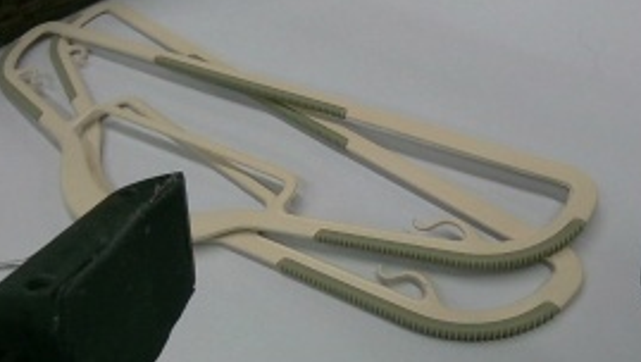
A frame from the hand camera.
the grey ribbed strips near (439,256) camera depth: 226 millimetres
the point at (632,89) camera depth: 281 millimetres
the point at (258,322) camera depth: 224 millimetres
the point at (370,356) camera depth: 206 millimetres
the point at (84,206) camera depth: 282 millimetres
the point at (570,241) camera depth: 223 millimetres
